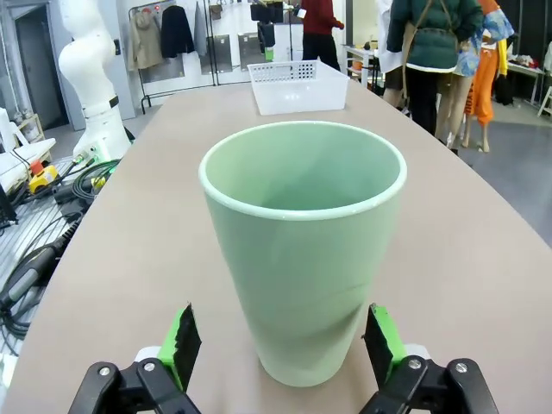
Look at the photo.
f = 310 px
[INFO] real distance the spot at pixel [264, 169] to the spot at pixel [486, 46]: 2572 millimeters
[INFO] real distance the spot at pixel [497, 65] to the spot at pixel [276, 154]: 2742 millimeters
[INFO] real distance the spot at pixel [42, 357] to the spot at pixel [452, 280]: 397 millimeters
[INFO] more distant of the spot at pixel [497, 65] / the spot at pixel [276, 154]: the spot at pixel [497, 65]
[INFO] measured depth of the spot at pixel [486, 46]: 1738 millimeters
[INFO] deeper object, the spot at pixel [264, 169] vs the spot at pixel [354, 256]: the spot at pixel [264, 169]
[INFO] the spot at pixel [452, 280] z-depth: 269 millimeters
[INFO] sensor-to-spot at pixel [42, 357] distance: 211 millimeters
